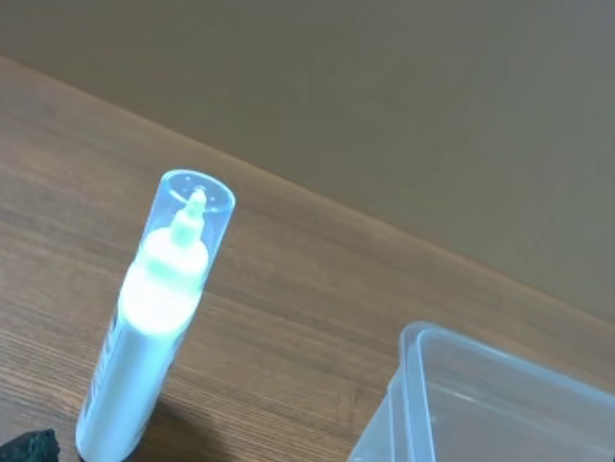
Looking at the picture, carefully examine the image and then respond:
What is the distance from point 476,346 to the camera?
270mm

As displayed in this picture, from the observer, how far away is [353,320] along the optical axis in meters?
0.446

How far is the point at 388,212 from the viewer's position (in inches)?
24.35

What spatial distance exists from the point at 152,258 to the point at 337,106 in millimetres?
382

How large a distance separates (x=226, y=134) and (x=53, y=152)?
0.176 meters

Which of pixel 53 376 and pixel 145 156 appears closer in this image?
pixel 53 376

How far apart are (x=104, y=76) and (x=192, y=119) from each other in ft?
0.304

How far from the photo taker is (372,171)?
59.8cm

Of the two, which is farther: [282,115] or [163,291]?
[282,115]

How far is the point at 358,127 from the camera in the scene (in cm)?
57.8

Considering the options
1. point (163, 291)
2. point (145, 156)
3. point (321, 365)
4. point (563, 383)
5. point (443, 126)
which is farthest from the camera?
point (443, 126)

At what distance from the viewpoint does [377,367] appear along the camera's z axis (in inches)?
15.96

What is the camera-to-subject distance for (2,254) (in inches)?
13.88

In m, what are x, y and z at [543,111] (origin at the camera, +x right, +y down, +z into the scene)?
(0.231, -0.116, 0.550)

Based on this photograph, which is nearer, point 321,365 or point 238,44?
point 321,365

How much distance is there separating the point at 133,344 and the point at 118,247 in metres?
0.197

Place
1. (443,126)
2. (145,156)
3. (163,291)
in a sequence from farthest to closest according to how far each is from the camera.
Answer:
(443,126) > (145,156) > (163,291)

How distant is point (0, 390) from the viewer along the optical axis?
0.898 ft

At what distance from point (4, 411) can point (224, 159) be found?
0.368 meters

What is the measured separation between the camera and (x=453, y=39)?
0.529m

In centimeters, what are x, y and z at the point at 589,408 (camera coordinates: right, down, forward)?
(14.4, 9.0, 27.9)

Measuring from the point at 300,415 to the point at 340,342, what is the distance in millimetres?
88

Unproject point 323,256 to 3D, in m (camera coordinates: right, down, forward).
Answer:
(0.015, 0.023, 0.510)
